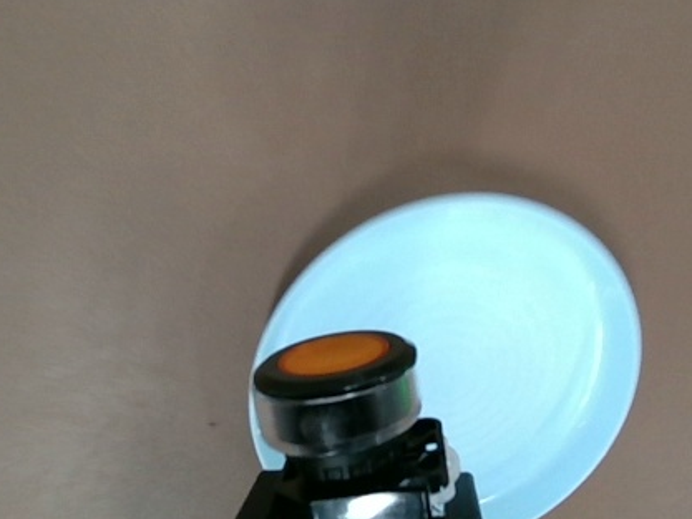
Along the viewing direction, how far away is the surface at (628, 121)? It's 27.5 cm away.
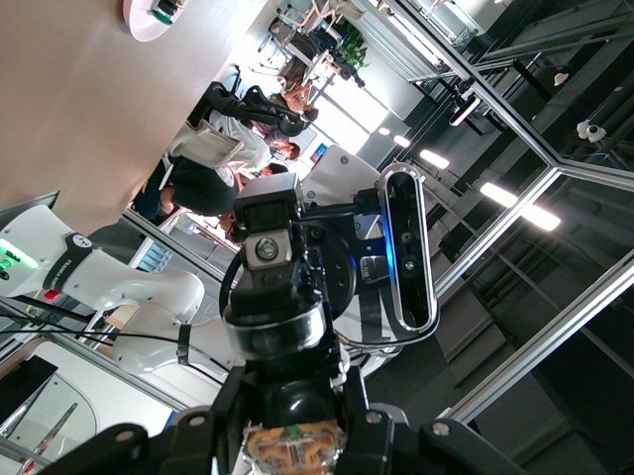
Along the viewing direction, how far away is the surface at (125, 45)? It's 67.6 cm away.
